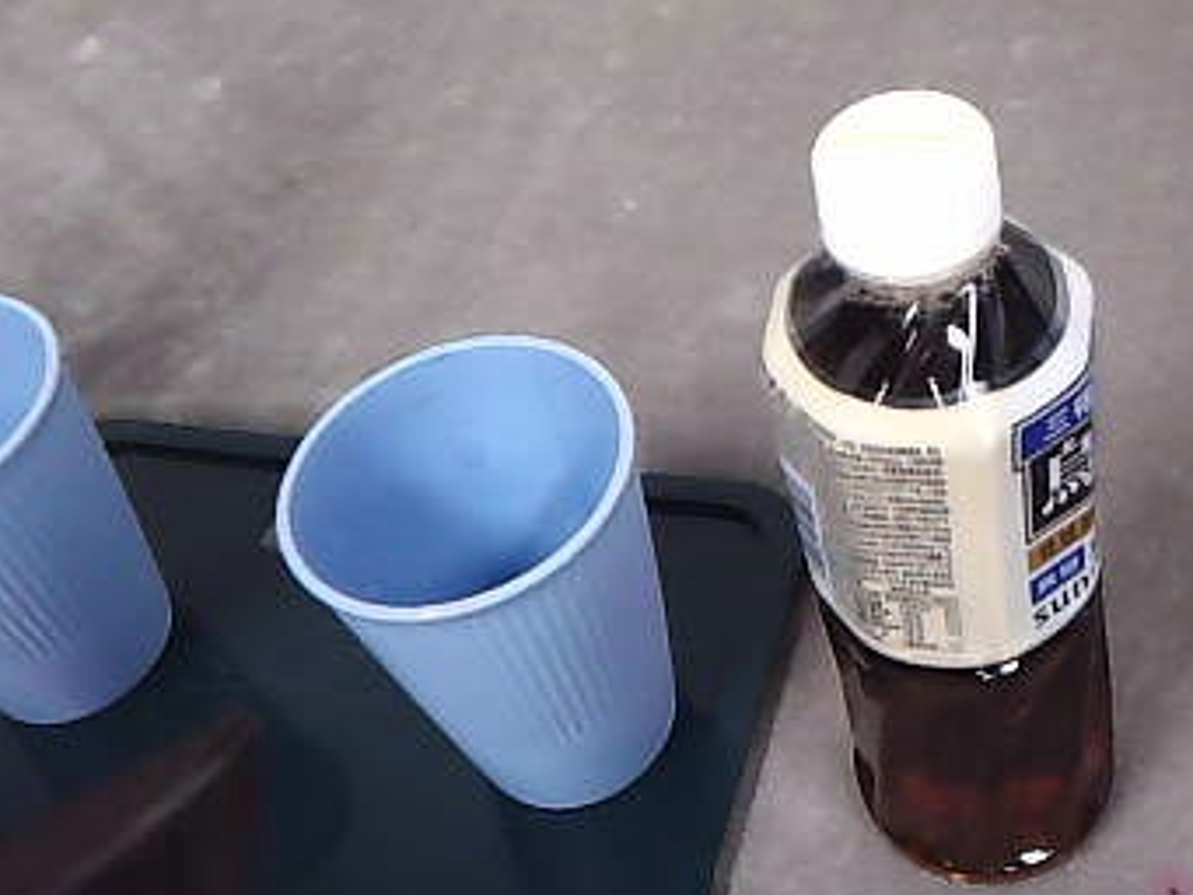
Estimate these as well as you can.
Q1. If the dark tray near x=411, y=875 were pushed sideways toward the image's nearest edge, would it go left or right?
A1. left

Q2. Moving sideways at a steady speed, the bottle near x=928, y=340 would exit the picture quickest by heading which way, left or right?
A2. right

